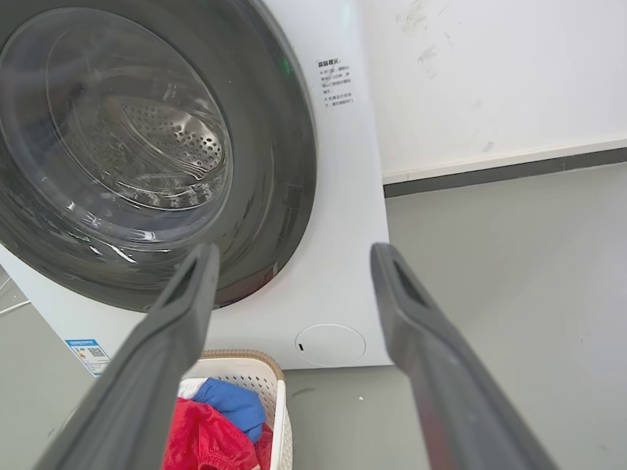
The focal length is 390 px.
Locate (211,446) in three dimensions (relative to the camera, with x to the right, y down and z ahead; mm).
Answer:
(-138, 283, 510)

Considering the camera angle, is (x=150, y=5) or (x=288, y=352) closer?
(x=150, y=5)

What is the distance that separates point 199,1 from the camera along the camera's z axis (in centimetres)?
32.0

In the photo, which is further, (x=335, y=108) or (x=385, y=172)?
(x=385, y=172)

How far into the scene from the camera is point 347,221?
0.489 metres

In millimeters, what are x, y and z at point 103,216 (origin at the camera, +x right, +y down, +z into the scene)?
(-310, -27, 550)

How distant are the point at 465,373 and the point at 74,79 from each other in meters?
0.527

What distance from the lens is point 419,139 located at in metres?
1.039

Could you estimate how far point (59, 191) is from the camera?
1.716 feet

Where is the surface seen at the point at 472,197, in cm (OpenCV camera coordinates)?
(42.2, -10.3, 107.1)

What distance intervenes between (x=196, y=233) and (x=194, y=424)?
27.1 centimetres

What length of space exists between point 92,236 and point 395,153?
2.586 ft

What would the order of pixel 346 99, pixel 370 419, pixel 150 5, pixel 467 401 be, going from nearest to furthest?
1. pixel 467 401
2. pixel 150 5
3. pixel 346 99
4. pixel 370 419

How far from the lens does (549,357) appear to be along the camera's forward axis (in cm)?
65.2

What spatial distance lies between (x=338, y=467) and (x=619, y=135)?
3.434ft

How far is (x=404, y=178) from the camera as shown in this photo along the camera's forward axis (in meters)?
1.097

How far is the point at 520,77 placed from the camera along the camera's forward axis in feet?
3.097

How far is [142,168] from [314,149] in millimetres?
266

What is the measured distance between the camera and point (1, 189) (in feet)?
1.574

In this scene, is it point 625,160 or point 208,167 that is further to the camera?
point 625,160

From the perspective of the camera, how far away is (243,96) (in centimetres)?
37.4

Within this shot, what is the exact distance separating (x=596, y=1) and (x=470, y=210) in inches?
20.51

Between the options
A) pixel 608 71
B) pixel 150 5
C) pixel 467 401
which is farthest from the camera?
pixel 608 71
